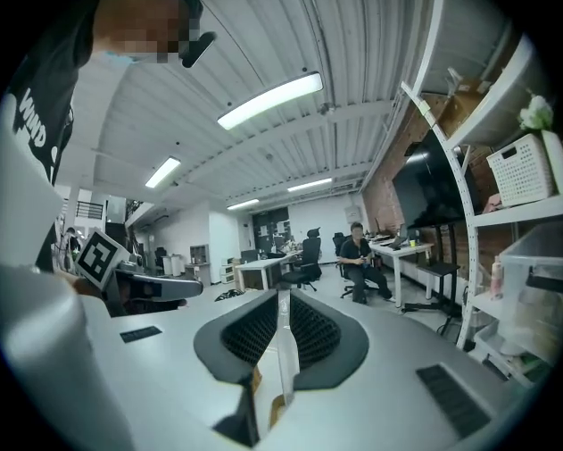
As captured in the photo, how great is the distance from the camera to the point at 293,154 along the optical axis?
2.720 metres

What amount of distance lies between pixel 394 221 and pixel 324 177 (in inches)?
85.18

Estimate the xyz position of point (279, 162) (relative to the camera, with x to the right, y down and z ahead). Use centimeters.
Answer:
(-4.5, -147.8, 296.5)

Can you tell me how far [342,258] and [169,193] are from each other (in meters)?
4.286

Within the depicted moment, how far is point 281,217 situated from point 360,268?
3.484m

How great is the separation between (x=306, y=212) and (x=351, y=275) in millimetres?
3481

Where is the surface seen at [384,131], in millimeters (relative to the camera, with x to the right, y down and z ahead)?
(2071, -1894, 1983)

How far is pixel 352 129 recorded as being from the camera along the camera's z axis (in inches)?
80.91

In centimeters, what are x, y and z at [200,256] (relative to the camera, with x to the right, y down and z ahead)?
(-264.8, 102.4, 398.1)

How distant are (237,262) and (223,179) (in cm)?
217.1

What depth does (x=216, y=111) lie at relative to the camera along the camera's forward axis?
141.0 centimetres

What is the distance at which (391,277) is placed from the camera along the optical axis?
2.245 m

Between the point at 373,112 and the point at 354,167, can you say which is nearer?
the point at 373,112

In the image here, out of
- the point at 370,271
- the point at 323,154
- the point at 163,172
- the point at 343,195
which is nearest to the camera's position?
the point at 370,271

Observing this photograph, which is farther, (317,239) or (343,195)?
(343,195)

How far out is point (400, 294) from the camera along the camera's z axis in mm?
1258

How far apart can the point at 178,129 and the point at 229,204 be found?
3186 mm

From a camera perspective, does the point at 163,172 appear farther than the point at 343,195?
No

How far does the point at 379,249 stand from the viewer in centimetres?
186.5

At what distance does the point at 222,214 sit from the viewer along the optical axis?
4.533m

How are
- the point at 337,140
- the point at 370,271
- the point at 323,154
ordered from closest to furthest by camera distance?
the point at 370,271
the point at 337,140
the point at 323,154

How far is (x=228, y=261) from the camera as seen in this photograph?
4.282 metres

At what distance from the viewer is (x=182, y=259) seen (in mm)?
4242
